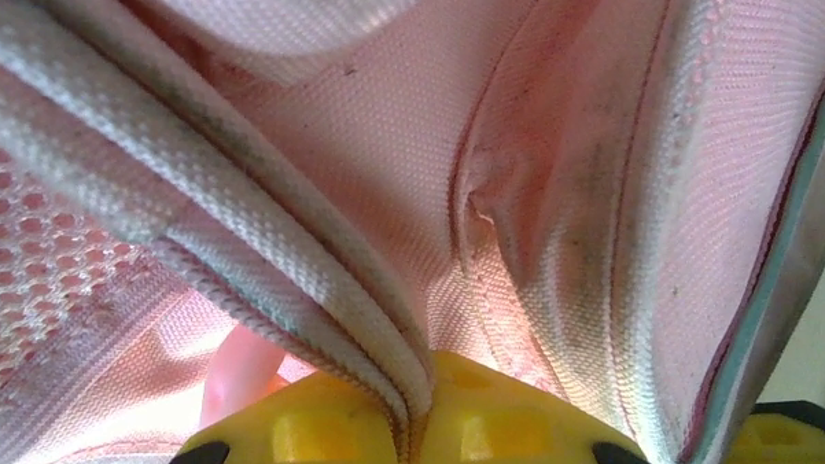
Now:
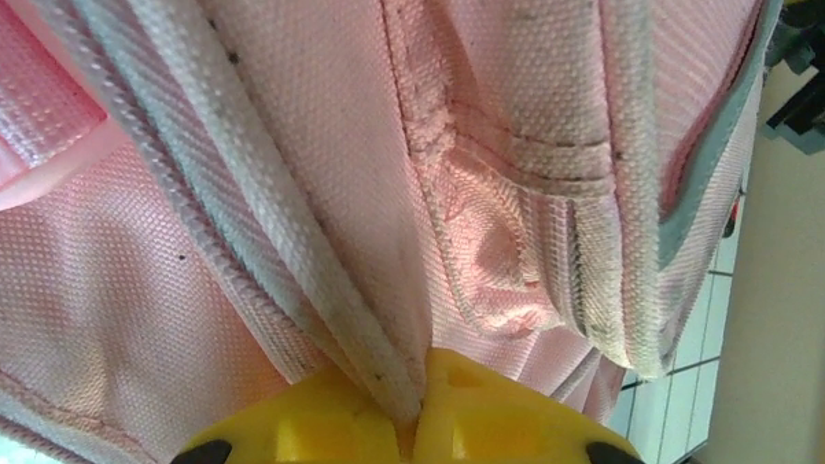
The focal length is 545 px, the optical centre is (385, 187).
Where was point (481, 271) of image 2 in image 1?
hidden
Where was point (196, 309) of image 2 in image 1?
hidden
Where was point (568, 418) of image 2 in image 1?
on the gripper
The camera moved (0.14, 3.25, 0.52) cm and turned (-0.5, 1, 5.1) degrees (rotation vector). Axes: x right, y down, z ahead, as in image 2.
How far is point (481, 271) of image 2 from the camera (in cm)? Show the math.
Match in image 1: hidden, so can't triangulate
Depth by eye ≈ 11.6 cm
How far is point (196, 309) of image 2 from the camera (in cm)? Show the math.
Match in image 1: hidden, so can't triangulate
Depth by eye ≈ 10.4 cm
